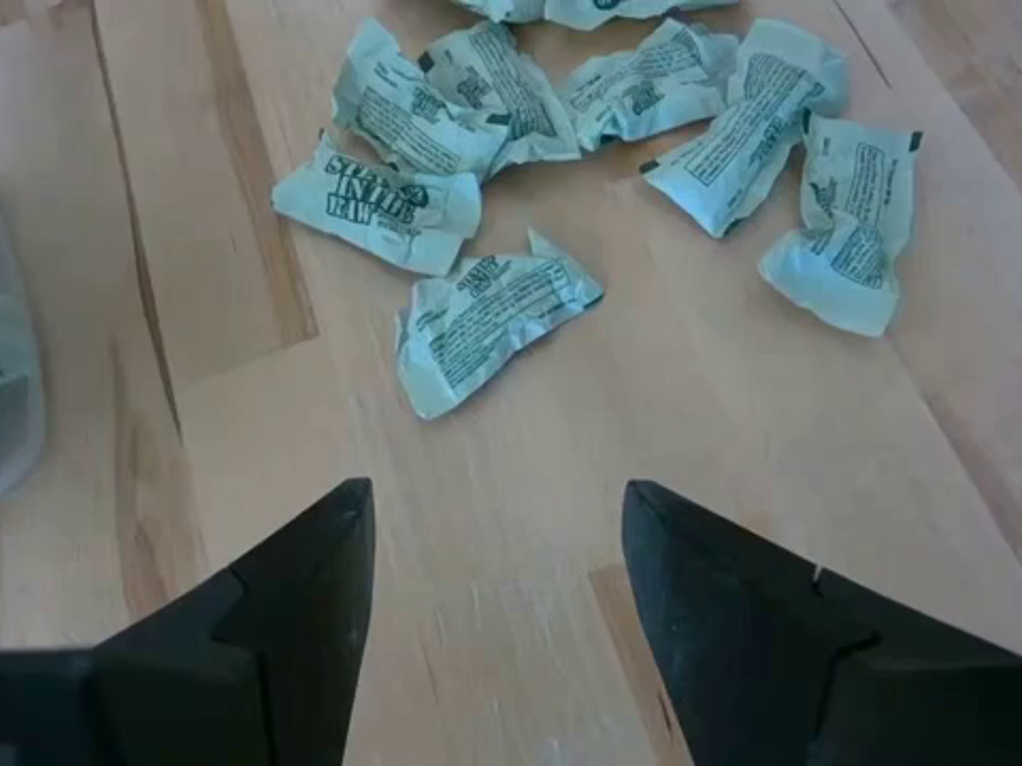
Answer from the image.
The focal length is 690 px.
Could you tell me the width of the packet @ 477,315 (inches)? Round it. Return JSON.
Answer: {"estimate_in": 1}
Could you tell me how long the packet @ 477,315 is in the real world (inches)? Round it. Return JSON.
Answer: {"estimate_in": 2}
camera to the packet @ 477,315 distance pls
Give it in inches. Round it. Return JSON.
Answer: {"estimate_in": 7}
